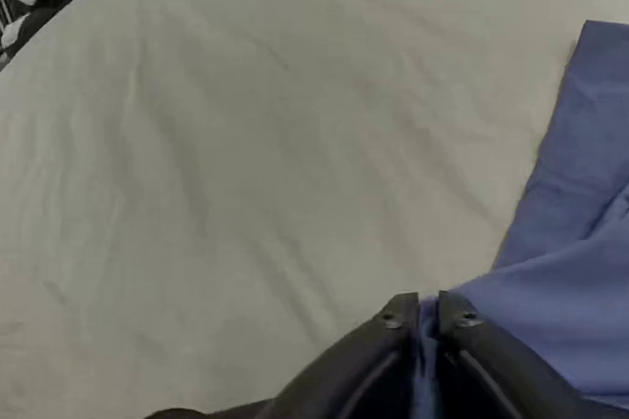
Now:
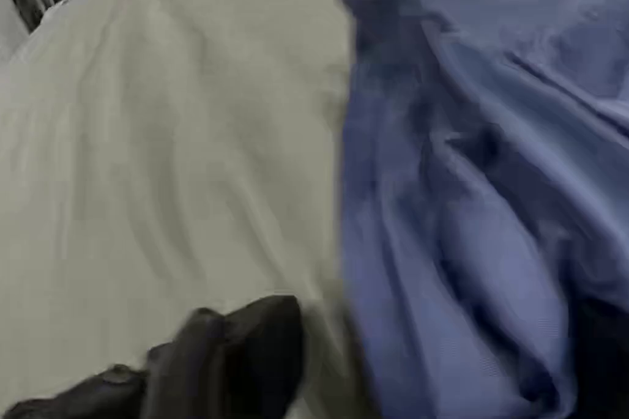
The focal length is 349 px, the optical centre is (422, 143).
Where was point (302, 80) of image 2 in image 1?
[376, 80]
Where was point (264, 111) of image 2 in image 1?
[356, 98]
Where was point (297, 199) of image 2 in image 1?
[400, 146]
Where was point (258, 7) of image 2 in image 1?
[313, 28]
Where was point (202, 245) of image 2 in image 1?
[339, 179]
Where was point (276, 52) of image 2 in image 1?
[347, 61]
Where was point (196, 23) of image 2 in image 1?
[258, 37]
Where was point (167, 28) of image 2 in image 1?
[226, 40]
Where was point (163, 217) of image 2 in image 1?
[296, 167]
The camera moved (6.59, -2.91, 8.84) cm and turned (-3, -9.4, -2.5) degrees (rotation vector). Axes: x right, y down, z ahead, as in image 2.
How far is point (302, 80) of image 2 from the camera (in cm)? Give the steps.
Match in image 1: (376, 80)
Lens distortion: small
Corrected for the turn = (376, 80) rotated by (3, 9.4, 2.5) degrees = (437, 61)
Shift in x = 437 - 302 = 135 px
Pixels from centre = 437 - 422 = 15 px
Depth = (focal length * move right - pixels from centre * move ahead) / shift = (349 * 6.59 - 15 * 8.84) / 135 = (2299.91 - 132.6) / 135 = 2167.31 / 135 = 16.1 cm
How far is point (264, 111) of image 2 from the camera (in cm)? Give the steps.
Match in image 1: (356, 98)
Lens distortion: too large to triangulate
Depth by eye: about 14.5 cm
